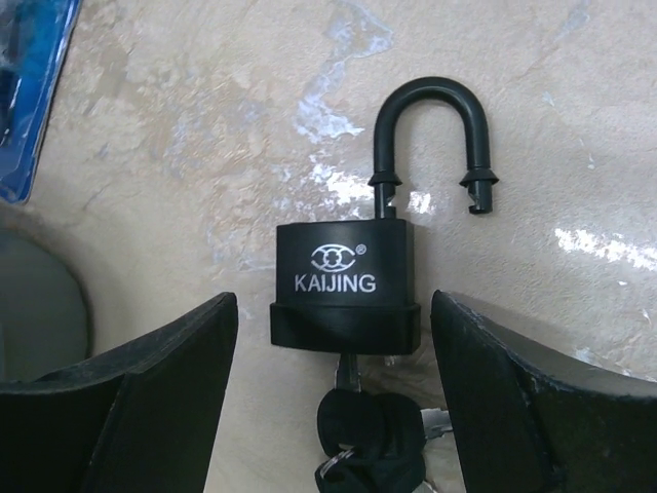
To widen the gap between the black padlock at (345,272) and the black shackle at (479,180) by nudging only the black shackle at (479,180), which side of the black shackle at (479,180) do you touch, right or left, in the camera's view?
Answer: Left.
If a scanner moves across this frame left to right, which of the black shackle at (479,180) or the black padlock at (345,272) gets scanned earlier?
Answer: The black padlock.
